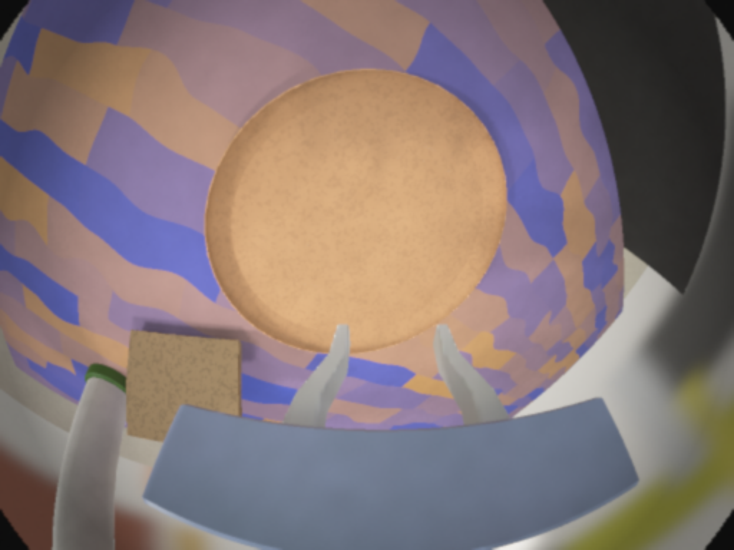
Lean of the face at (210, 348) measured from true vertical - 32 deg
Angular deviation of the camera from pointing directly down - 37 deg
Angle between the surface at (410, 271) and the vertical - 90 deg
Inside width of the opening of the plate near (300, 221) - 10 inches
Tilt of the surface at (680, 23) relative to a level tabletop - 90 deg
